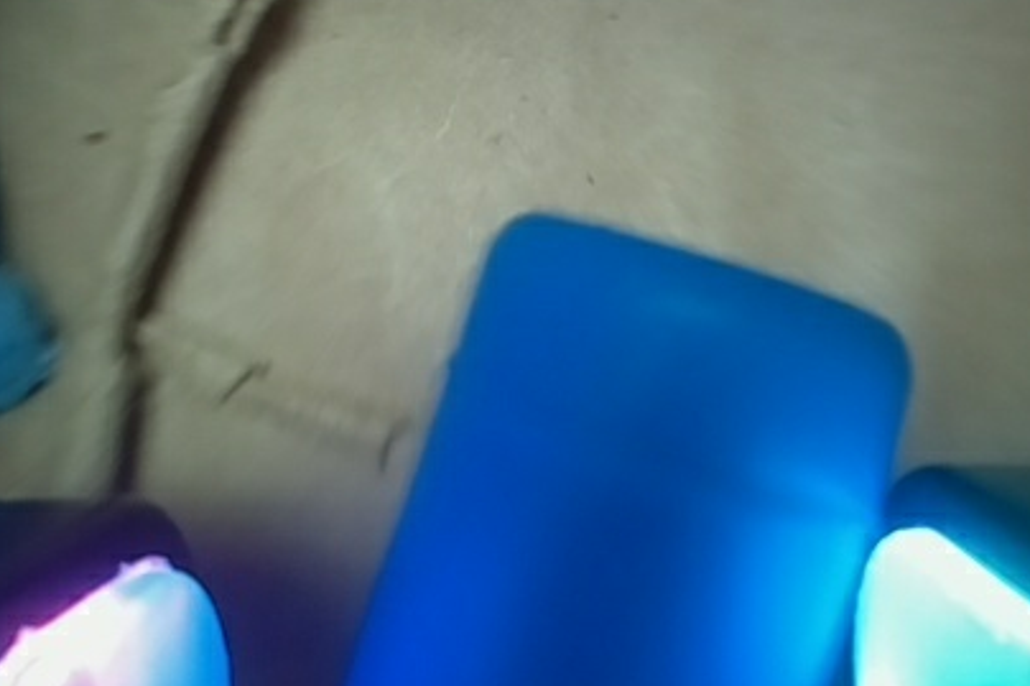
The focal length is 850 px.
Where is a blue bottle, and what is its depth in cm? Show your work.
Position in the image: (602, 631)
Endpoints: (401, 525), (831, 661)
Apparent size = √((831 − 401)² + (661 − 525)²) = 451 px
True size ≈ 3.0 cm
Depth = focal length × true size / apparent size = 850 × 3.0 / 451 = 5.7 cm
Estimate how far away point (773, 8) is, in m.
0.085
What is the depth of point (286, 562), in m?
0.082
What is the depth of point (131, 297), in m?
0.084
